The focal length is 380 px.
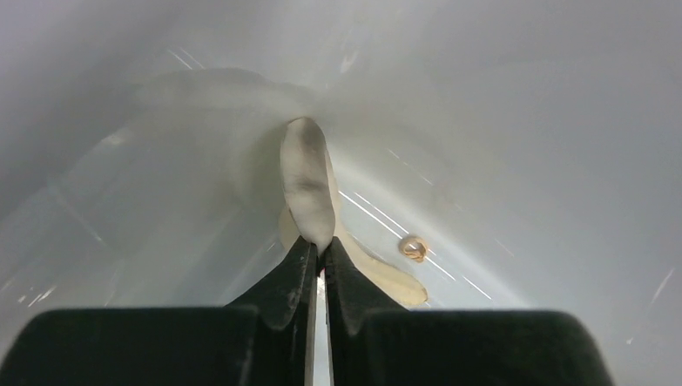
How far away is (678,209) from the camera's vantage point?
219mm

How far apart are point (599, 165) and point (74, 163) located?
259 mm

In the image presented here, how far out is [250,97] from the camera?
0.575 feet

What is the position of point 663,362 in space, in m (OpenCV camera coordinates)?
(0.170, 0.090, 0.202)

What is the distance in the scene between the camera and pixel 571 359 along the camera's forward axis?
1.26 inches

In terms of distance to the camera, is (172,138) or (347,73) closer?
(172,138)

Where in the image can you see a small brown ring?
(413,247)

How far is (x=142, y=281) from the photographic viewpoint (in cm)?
15.8

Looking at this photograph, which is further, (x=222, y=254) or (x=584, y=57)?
(x=584, y=57)

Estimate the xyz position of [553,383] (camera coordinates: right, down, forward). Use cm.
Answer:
(1.7, 1.6, 3.1)

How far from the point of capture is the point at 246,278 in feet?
0.558

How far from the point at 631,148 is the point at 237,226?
217 millimetres

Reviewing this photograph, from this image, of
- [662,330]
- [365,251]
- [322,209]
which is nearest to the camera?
[322,209]

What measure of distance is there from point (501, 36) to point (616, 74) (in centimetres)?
7.3

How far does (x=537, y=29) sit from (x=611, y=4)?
0.053m

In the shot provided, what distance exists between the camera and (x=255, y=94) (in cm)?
17.6

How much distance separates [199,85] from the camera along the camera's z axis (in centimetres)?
16.9

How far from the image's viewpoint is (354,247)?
0.599 feet
